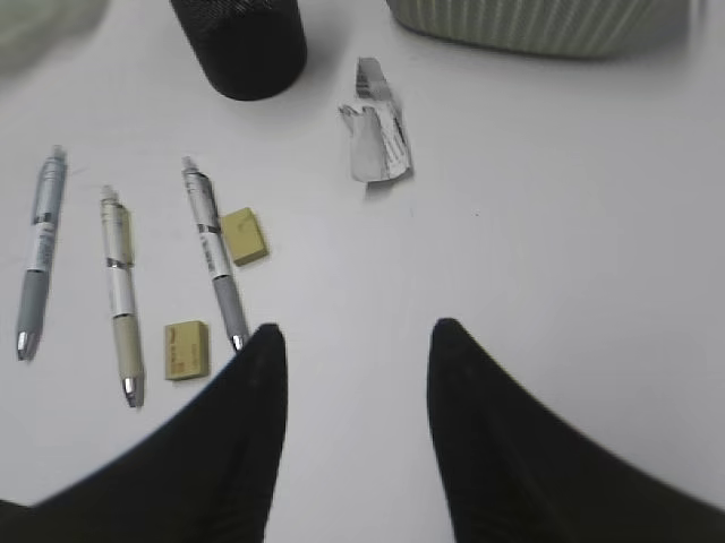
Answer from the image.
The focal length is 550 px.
What's the camera depth reading for the waste paper located at (376, 137), in centimetres?
=> 35.5 centimetres
Which sits further from the lens, the pen holder located at (239, 40) or the spot at pixel (252, 419)?
=> the pen holder located at (239, 40)
Does the spot at pixel (308, 34) fall at a range of less than 30 centimetres from the camera?
=> no
depth of the spot at pixel (258, 424)
(Unit: centimetres)
=> 8.9 centimetres
what depth is the spot at pixel (457, 287) at
(Unit: centimetres)
=> 32.1 centimetres
Estimate depth: the spot at pixel (24, 204). (Unit: centimetres)
=> 36.8 centimetres
